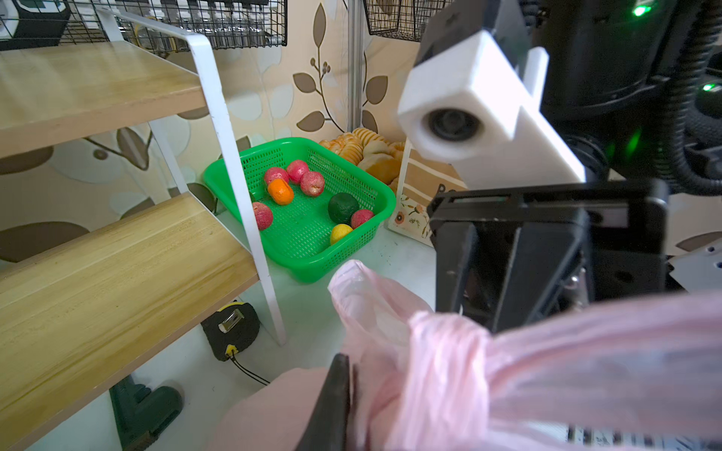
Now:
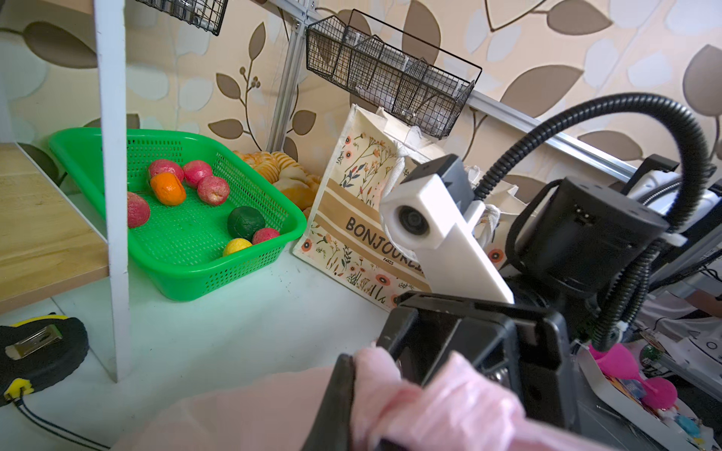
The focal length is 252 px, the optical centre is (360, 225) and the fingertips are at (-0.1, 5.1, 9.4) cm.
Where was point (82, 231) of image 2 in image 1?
[238, 249]
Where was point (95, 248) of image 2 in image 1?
[247, 261]
